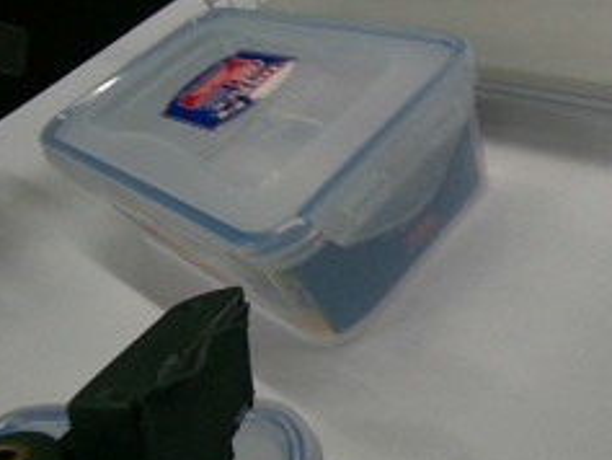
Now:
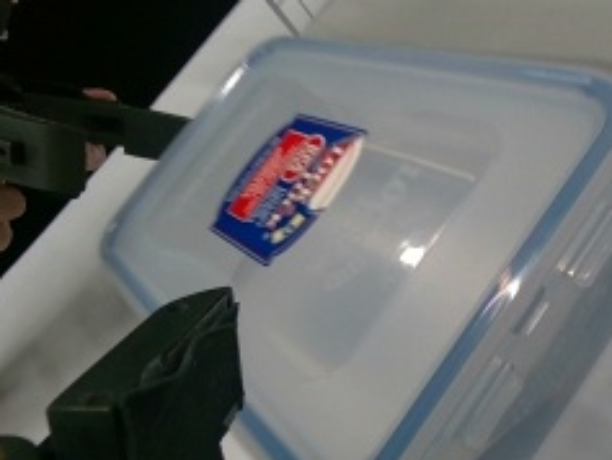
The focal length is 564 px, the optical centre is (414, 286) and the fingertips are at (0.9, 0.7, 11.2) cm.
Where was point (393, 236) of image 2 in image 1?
[310, 112]
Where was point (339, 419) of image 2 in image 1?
[263, 201]
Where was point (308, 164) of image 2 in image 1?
[249, 75]
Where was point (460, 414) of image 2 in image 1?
[350, 199]
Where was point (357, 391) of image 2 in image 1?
[281, 186]
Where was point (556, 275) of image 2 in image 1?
[415, 133]
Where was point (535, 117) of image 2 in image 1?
[412, 53]
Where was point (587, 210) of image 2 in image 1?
[437, 101]
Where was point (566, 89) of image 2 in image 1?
[432, 42]
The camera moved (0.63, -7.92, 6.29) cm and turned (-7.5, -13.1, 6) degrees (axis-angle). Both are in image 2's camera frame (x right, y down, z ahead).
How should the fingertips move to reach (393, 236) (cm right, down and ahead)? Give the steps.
Same point in image 1: (310, 112)
Lens distortion: small
With the camera's turn undone = (310, 112) rotated by (7.5, 13.1, -6) degrees = (416, 37)
Shift in y = 37 - 236 = -199 px
Pixels from centre = 37 - 286 = -249 px
Depth = (focal length · move down - pixels from centre · move ahead) / shift = (564 · (-7.92) - (-249) · 6.29) / (-199) = (-4466.88 - (-1566.21)) / (-199) = -2900.67 / (-199) = 14.6 cm
Right of the camera = (x - centre x) · depth / focal length = (393 - 414) · 14.6 / 564 = -0.5 cm
Down from the camera = (y - centre y) · depth / focal length = (236 - 286) · 14.6 / 564 = -1.3 cm
From the fingertips = (right, down, depth) - fingertips = (-0.5, -1.3, 14.6) - (0.9, 0.7, 11.2) = (-1.4, -2.0, 3.4) cm
Would the fingertips close on that exact spot? no
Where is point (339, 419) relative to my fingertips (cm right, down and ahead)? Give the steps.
Same point in image 1: (263, 201)
Lens distortion: small
With the camera's turn undone = (263, 201) rotated by (7.5, 13.1, -6) degrees = (381, 137)
Shift in y = 137 - 419 = -282 px
Pixels from centre = 137 - 286 = -149 px
Depth = (focal length · move down - pixels from centre · move ahead) / shift = (564 · (-7.92) - (-149) · 6.29) / (-282) = (-4466.88 - (-937.21)) / (-282) = -3529.67 / (-282) = 12.5 cm
Right of the camera = (x - centre x) · depth / focal length = (339 - 414) · 12.5 / 564 = -1.7 cm
Down from the camera = (y - centre y) · depth / focal length = (419 - 286) · 12.5 / 564 = 2.9 cm
From the fingertips = (right, down, depth) - fingertips = (-1.7, 2.9, 12.5) - (0.9, 0.7, 11.2) = (-2.6, 2.2, 1.3) cm
Would the fingertips close on that exact spot? no
